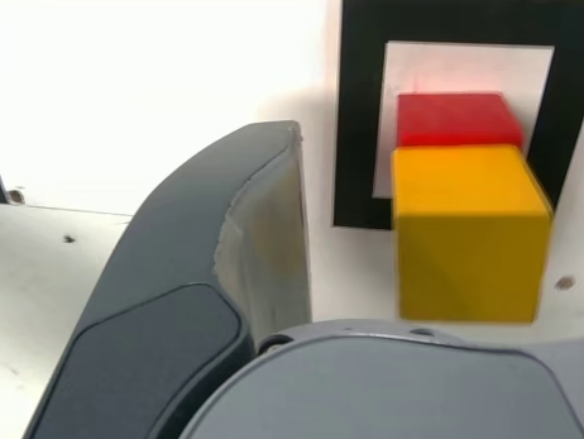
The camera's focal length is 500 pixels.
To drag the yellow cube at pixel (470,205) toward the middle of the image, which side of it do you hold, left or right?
left
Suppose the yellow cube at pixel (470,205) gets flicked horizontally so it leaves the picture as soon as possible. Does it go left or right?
right
